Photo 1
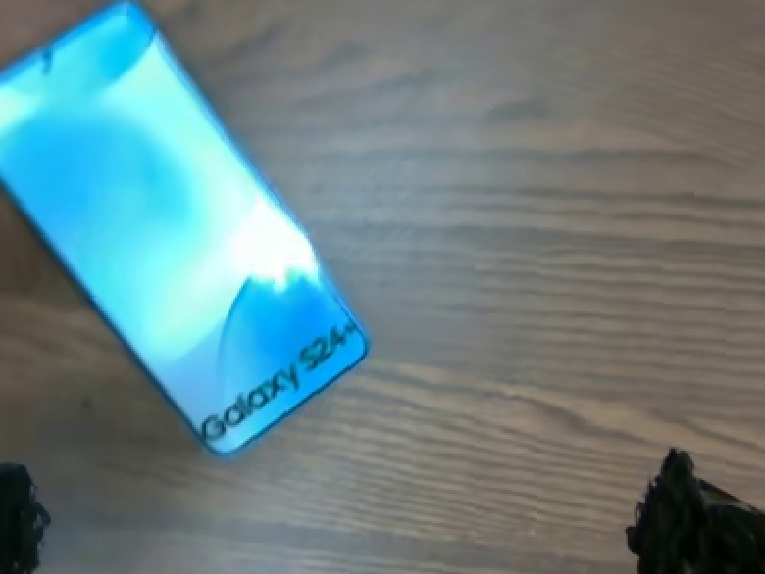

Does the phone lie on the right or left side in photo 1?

left

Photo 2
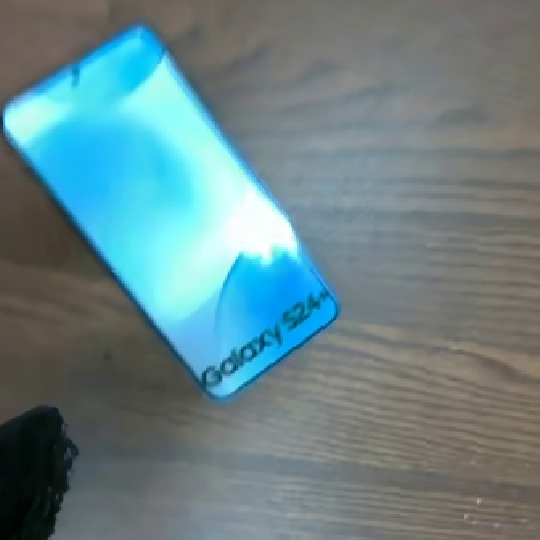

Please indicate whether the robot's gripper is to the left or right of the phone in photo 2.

right

